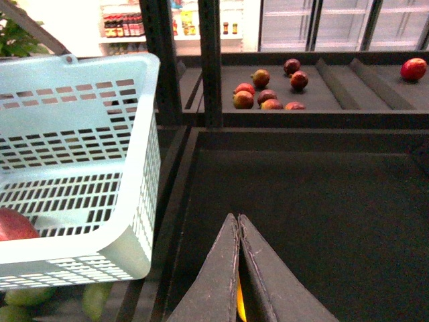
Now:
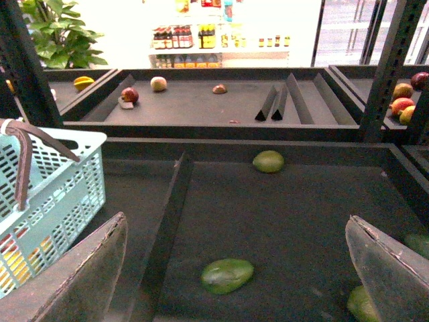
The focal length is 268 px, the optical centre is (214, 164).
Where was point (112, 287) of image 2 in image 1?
on the gripper
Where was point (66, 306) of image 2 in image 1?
on the gripper
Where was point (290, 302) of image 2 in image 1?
hidden
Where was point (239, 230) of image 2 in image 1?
hidden
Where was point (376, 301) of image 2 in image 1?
on the gripper
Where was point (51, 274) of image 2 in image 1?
on the gripper
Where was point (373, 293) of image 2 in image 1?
on the gripper
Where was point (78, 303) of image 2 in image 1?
on the gripper
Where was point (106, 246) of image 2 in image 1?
on the gripper
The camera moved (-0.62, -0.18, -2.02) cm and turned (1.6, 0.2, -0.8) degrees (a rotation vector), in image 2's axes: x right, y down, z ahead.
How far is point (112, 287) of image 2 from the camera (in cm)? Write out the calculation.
Same point in image 1: it moves with the camera, so can't triangulate
Depth ≈ 8.7 cm
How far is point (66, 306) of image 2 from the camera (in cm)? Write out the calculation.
Same point in image 1: it moves with the camera, so can't triangulate
Depth ≈ 6.5 cm
